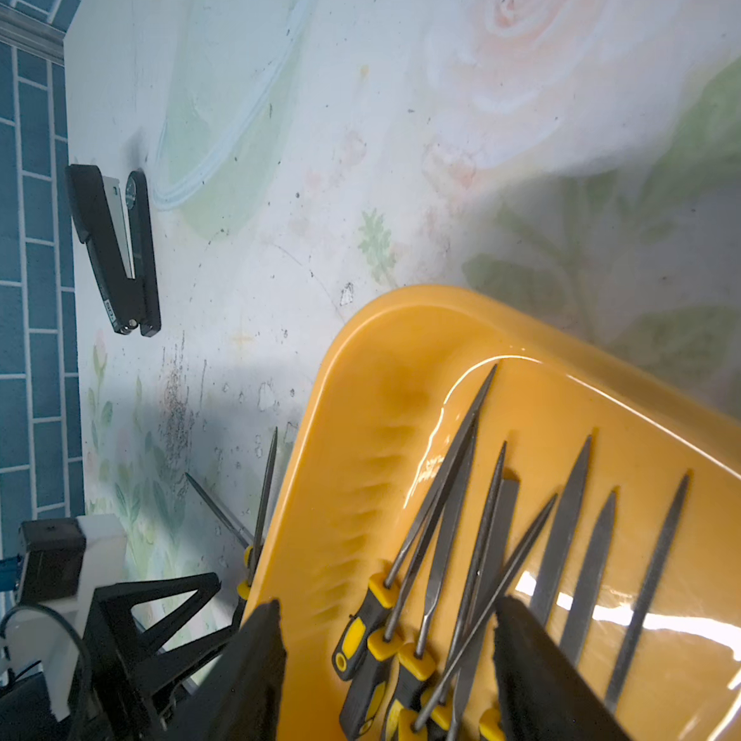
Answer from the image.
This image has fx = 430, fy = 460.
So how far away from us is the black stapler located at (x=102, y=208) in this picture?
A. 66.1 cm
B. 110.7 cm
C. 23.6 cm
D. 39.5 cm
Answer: D. 39.5 cm
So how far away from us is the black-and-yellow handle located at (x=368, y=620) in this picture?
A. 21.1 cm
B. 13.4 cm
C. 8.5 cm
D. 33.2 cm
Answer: A. 21.1 cm
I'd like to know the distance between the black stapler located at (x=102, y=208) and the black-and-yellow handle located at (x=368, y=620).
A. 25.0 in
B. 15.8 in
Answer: B. 15.8 in
